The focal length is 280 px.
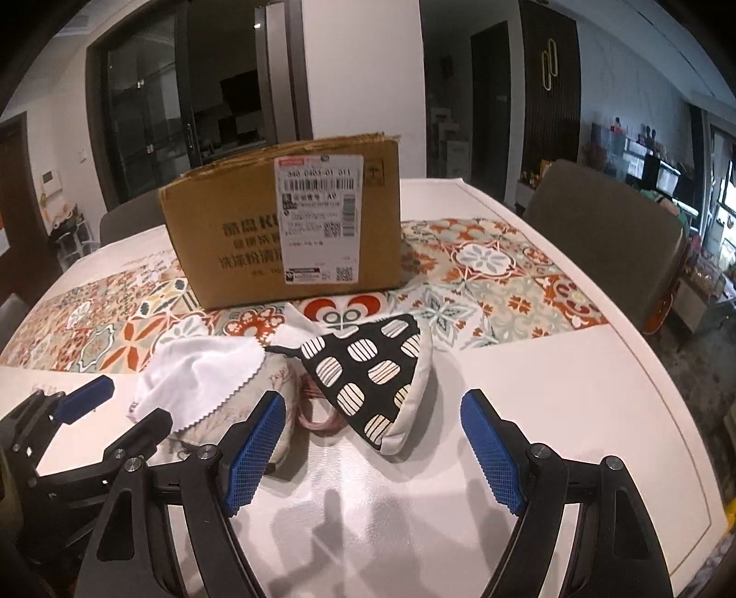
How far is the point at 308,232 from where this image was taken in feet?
0.799

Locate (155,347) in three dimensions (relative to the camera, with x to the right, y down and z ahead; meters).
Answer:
(-0.244, 0.034, 0.249)

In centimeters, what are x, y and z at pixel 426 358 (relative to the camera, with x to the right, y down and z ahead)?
(2.9, 2.2, 15.1)

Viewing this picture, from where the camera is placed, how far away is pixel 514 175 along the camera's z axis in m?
2.187

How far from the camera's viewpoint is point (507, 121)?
6.678 feet

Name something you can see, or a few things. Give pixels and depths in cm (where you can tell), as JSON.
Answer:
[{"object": "beige floral pouch", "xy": [276, 382], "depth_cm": 16.5}, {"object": "pink cord", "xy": [317, 415]}]

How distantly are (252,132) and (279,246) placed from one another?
12.417ft

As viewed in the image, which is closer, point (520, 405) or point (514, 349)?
point (520, 405)

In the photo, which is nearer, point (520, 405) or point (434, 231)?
point (520, 405)

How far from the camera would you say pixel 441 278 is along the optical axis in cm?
30.9

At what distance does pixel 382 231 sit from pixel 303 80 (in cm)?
139.3

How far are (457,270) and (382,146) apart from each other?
173 mm

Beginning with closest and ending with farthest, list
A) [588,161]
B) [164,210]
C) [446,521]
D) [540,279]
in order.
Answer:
[446,521]
[164,210]
[540,279]
[588,161]

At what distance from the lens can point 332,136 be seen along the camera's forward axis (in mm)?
1231

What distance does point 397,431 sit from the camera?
0.433 feet

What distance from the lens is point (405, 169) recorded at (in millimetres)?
1374

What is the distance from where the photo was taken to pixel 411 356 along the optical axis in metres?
0.154

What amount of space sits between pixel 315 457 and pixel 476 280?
24.6 centimetres
